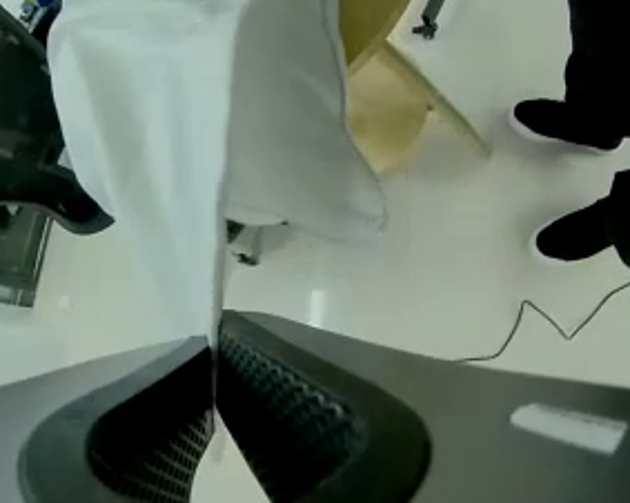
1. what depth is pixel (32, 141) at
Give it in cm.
It's 61.4 centimetres away.
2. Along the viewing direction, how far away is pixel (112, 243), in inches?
Roughly 65.1 inches from the viewpoint.
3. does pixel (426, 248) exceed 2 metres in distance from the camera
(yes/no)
no
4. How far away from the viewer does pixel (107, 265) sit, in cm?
About 164.2 centimetres.
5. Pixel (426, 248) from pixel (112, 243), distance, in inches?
Roughly 61.9 inches in a straight line.
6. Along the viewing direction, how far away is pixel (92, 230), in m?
0.870 metres, roughly.
